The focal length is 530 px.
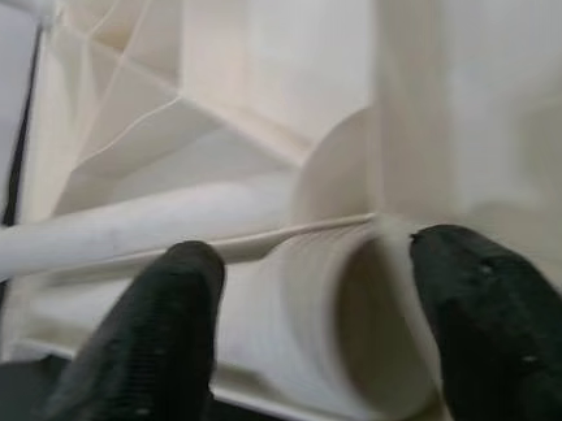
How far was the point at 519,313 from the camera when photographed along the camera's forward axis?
65 mm

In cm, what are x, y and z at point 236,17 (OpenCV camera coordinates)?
(-1.9, -8.4, 22.7)

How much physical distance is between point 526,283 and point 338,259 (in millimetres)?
41

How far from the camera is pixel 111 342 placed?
6.8 centimetres

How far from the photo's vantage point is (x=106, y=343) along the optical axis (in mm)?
68

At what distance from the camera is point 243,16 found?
228 mm

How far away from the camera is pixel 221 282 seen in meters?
0.10

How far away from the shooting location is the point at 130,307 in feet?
0.24

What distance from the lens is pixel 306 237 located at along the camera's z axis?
0.12 meters

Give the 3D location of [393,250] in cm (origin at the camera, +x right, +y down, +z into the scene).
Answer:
(2.3, 0.8, 10.7)

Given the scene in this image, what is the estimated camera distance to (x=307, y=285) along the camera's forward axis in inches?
4.15

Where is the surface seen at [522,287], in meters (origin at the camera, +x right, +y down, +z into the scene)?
(0.031, 0.010, 0.069)

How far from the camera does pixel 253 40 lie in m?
0.22
